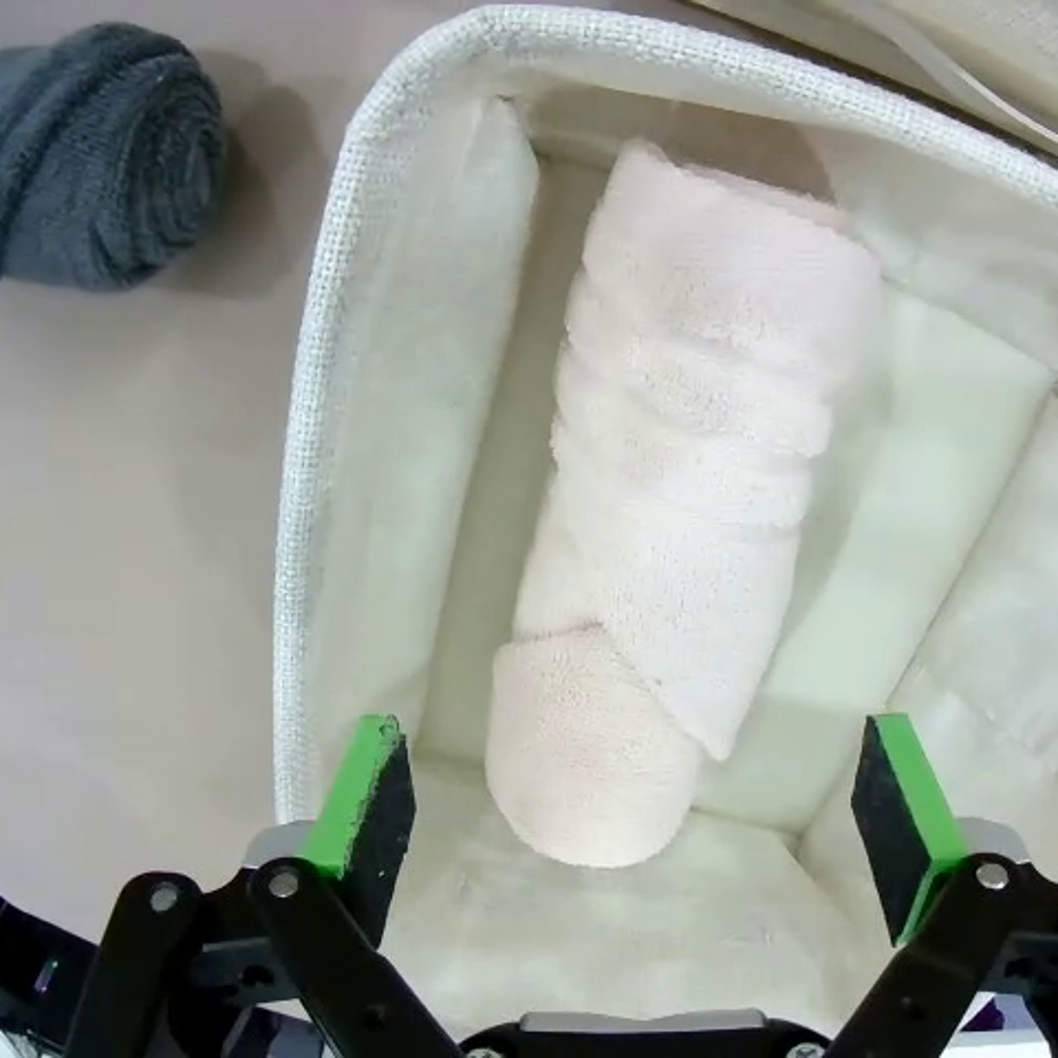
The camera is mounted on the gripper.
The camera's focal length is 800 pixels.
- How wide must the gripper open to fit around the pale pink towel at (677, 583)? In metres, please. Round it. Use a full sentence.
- From the image, the width of the pale pink towel at (677, 583) is estimated at 0.07 metres.
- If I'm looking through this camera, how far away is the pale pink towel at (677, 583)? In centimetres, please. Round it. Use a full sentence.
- Relative to the camera, the pale pink towel at (677, 583) sits at a depth of 20 centimetres.
